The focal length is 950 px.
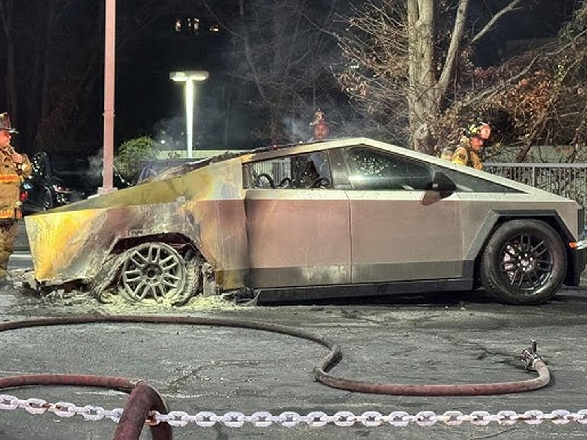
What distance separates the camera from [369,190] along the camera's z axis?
8.09 metres

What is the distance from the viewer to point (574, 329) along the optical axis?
7361 millimetres

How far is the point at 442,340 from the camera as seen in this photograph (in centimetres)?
689

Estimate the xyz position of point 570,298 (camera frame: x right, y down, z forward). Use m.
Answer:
(2.62, 0.74, 9.01)

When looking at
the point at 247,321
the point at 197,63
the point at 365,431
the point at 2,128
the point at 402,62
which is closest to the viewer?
the point at 365,431

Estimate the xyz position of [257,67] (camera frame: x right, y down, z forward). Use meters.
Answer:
(-1.17, -4.87, 30.48)

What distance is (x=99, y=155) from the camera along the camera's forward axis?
23877 mm

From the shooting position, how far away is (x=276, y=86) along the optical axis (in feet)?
96.0

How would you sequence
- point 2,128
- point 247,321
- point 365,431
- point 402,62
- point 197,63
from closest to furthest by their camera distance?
1. point 365,431
2. point 247,321
3. point 2,128
4. point 402,62
5. point 197,63

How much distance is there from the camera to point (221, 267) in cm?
785

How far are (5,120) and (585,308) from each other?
6011 mm

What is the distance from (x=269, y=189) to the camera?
7.92 metres

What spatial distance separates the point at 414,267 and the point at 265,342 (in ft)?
6.20

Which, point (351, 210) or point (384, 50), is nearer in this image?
point (351, 210)

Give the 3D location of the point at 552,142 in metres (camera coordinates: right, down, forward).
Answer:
(4.15, -1.24, 15.29)

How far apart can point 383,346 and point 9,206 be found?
15.7 ft

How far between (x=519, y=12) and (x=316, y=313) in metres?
17.0

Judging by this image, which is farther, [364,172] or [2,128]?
[2,128]

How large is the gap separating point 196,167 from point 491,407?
4091 mm

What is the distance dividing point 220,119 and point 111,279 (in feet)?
91.0

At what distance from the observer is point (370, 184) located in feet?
26.7

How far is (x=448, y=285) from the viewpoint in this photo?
825cm

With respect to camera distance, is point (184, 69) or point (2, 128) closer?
point (2, 128)
